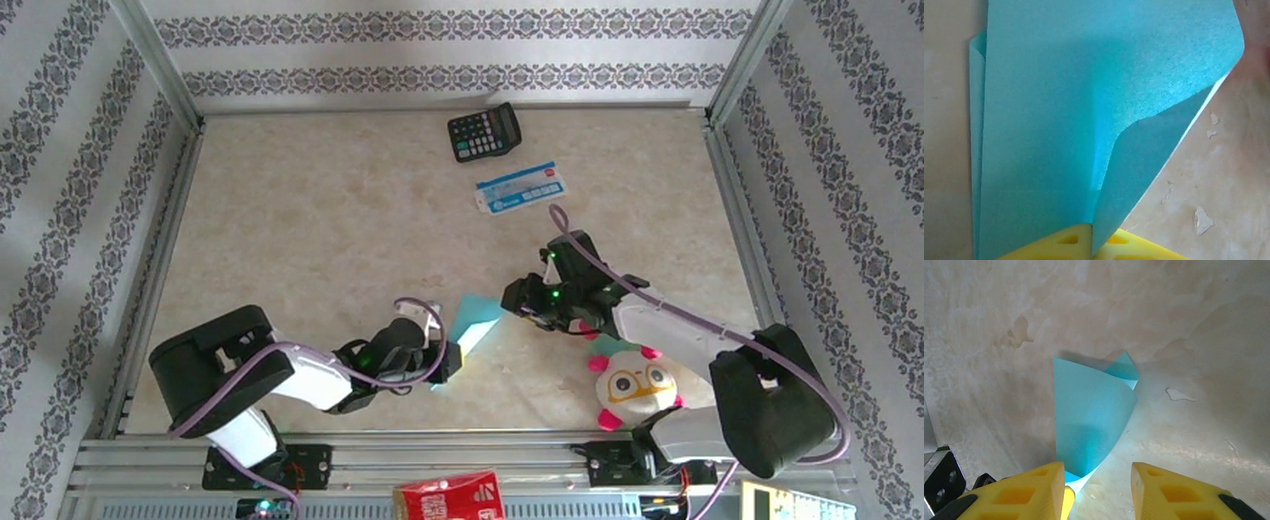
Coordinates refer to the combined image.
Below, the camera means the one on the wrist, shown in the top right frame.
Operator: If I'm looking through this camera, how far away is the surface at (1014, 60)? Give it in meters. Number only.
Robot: 0.096
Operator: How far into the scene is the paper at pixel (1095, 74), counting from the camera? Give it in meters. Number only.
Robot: 0.117
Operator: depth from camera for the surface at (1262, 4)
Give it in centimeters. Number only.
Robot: 26.7
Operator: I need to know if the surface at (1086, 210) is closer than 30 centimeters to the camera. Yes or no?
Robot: Yes.
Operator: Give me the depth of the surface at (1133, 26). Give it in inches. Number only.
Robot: 5.2
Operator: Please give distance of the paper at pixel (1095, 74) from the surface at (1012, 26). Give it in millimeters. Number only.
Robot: 34
